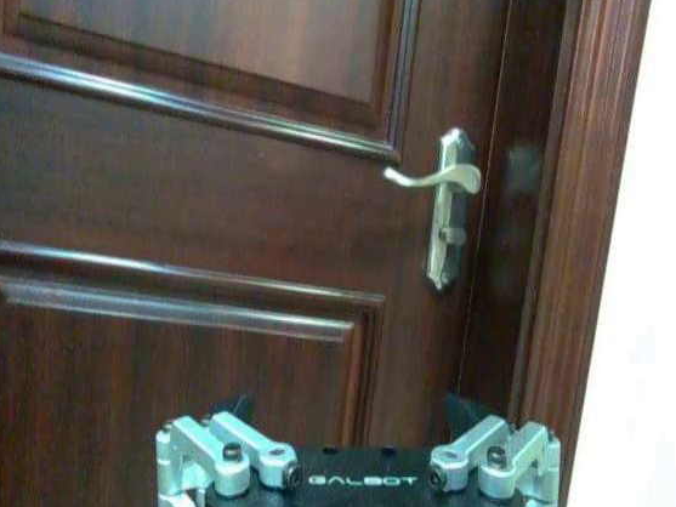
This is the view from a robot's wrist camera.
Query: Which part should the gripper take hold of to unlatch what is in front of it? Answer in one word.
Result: Handle
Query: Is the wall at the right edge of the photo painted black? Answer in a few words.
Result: No, it's white
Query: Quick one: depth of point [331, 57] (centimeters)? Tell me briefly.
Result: 44.4 cm.
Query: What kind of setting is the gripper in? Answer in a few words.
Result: Indoors, facing a closed door
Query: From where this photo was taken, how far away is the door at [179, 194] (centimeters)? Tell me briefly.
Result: 41.6 cm or so.
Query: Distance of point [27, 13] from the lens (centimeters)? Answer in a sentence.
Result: The depth is 37.5 cm.
